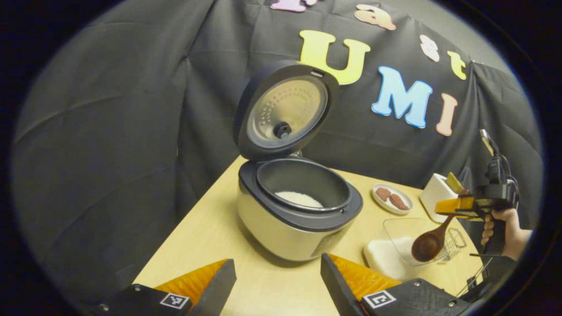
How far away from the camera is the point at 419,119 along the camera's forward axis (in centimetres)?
74.6

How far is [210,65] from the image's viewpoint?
735mm

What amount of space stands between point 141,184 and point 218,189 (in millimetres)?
429

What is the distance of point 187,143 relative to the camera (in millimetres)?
889

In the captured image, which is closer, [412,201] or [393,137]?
[412,201]

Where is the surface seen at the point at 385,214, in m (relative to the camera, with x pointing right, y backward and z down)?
(0.398, -0.563, 0.231)

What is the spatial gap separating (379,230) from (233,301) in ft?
1.584

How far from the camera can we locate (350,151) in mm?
867

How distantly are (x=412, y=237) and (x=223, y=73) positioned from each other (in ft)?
3.602

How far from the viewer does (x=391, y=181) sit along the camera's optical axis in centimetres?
90.5

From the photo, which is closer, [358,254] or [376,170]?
[358,254]

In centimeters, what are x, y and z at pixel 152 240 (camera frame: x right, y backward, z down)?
(-68.4, -66.5, 47.2)

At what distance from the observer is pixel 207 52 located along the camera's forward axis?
2.305ft

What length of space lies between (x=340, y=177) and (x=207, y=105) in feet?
2.430

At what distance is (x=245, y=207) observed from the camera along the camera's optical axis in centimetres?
34.1

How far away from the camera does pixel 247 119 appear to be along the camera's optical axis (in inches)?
12.38

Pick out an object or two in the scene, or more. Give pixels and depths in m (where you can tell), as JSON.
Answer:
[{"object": "wooden spoon", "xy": [427, 244]}, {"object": "glass rice tray", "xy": [386, 249]}, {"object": "rice cooker", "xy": [299, 221], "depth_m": 0.268}]

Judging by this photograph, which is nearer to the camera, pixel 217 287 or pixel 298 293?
pixel 217 287
